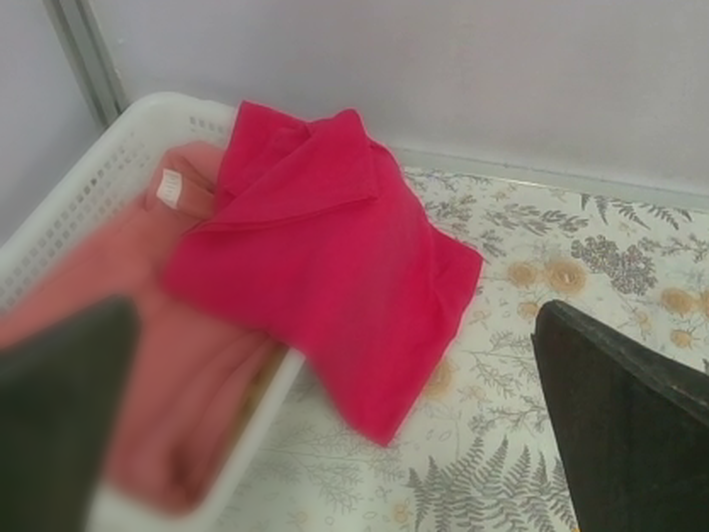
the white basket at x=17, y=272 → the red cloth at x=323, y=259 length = 0.255 meters
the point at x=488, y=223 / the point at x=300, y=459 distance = 0.302 meters
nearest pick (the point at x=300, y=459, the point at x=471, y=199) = the point at x=300, y=459
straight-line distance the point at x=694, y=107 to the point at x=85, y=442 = 0.650 meters
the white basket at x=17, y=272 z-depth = 0.539 meters
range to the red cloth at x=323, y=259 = 0.515 meters
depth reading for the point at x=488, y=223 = 0.682 meters
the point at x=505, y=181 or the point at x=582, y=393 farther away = the point at x=505, y=181
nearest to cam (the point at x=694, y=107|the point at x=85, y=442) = the point at x=85, y=442
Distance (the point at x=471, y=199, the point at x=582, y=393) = 0.587 meters
